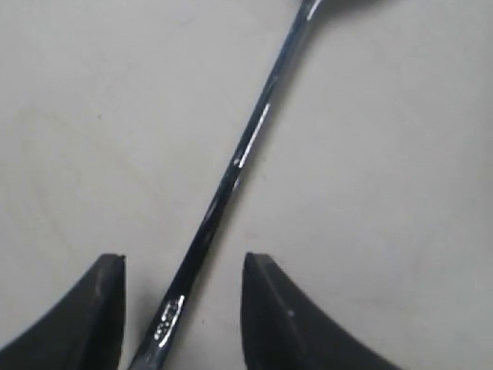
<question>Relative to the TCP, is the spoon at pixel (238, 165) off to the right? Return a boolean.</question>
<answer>true</answer>
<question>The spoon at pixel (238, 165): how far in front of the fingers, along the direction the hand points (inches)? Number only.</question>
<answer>0.9</answer>
